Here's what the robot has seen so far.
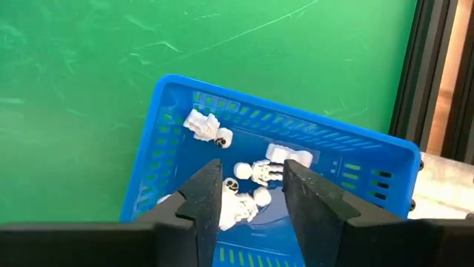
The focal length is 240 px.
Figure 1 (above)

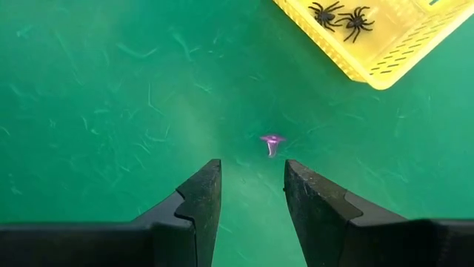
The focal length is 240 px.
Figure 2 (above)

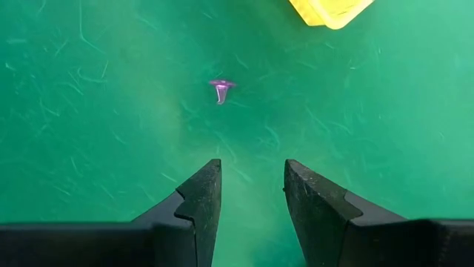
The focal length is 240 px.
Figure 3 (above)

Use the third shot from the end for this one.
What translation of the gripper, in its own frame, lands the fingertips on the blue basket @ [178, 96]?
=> 4 centimetres to the left, 3 centimetres up and 4 centimetres forward.
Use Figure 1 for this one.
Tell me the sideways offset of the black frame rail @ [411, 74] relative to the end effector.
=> 13 centimetres to the right.
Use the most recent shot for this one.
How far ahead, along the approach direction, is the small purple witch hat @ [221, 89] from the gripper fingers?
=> 13 centimetres.
